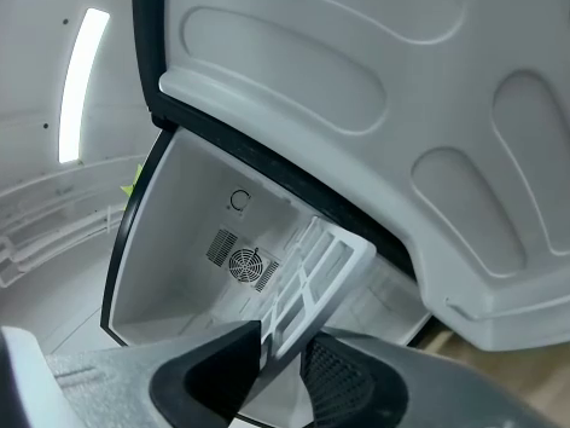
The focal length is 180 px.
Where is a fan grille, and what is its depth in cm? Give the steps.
Position in the image: (245, 265)
Endpoints: (246, 249), (246, 282)
Apparent size = 282 - 249 = 33 px
Real size ≈ 8.1 cm
Distance = focal length · real size / apparent size = 180 · 8.1 / 33 = 44.2 cm
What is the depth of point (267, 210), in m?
0.402
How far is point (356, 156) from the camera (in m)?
0.099
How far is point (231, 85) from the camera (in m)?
0.096
